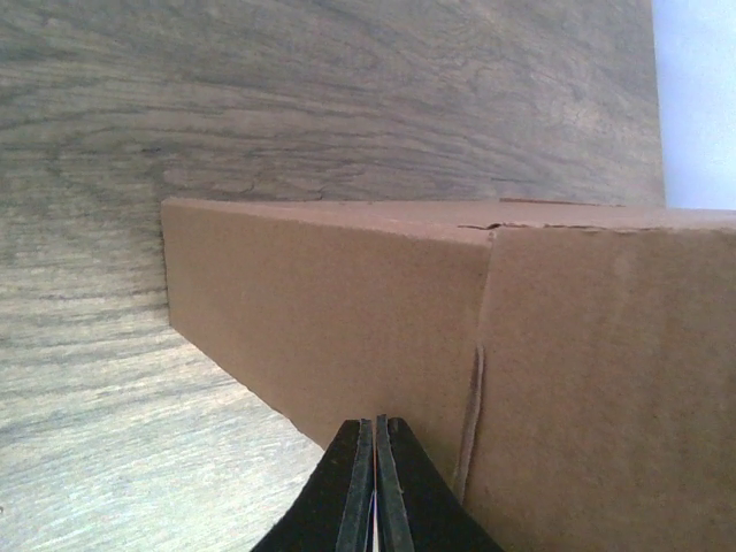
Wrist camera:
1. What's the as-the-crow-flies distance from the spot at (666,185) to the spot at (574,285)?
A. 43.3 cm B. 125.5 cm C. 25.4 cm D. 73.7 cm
D. 73.7 cm
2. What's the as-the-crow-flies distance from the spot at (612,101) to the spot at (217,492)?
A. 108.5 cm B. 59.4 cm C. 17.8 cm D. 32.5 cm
B. 59.4 cm
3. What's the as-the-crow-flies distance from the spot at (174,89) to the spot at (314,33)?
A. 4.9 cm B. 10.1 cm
B. 10.1 cm
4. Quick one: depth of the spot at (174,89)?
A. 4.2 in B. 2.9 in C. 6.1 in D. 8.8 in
D. 8.8 in
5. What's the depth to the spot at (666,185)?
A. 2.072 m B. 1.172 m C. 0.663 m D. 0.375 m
C. 0.663 m
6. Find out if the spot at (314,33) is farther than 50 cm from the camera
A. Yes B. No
B. No
